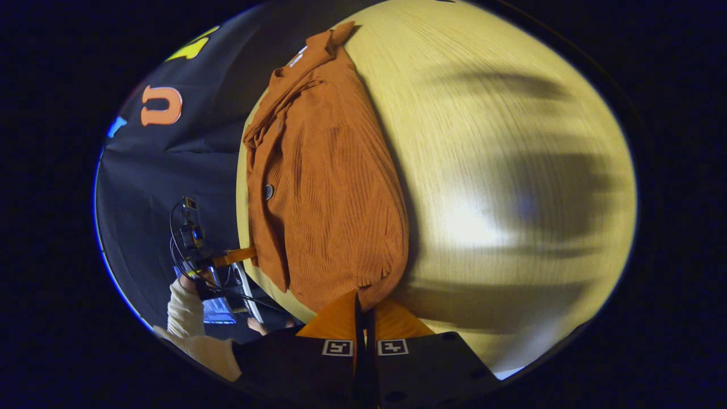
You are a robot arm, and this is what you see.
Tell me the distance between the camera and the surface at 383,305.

The image puts the surface at 383,305 at a depth of 11 centimetres.

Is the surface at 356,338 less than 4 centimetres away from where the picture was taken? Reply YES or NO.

NO.

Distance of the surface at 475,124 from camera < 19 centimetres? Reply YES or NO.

YES.

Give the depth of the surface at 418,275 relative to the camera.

The surface at 418,275 sits 12 centimetres from the camera.

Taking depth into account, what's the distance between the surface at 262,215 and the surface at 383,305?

The Euclidean distance from the surface at 262,215 to the surface at 383,305 measures 22 centimetres.

